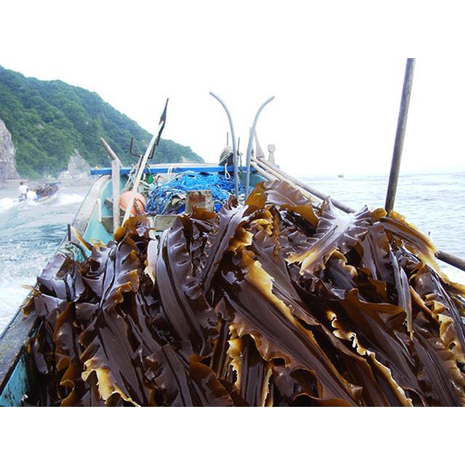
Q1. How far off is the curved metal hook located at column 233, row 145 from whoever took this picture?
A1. 4.38 metres.

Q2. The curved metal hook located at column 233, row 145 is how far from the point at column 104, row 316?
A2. 2.57 metres.

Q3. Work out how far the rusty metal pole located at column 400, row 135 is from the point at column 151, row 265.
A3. 1.82 metres.

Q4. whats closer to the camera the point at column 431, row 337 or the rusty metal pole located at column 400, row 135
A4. The point at column 431, row 337.

